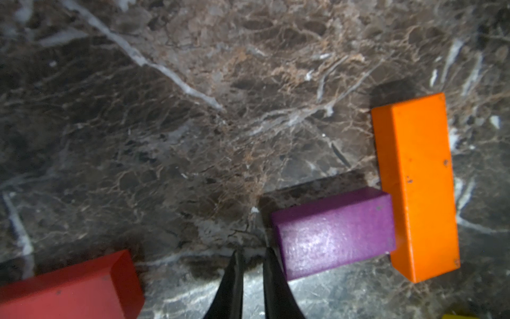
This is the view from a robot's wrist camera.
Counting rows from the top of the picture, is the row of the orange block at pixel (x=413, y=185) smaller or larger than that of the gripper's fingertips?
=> smaller
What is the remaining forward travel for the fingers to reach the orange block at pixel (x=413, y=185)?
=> 1.0 centimetres
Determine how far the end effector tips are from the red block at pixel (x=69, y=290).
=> 7.9 centimetres
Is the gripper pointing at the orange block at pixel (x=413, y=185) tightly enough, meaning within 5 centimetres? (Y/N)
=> N
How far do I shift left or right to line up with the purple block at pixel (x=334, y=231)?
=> right 4.0 centimetres
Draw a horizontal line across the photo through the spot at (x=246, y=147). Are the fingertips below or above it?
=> below
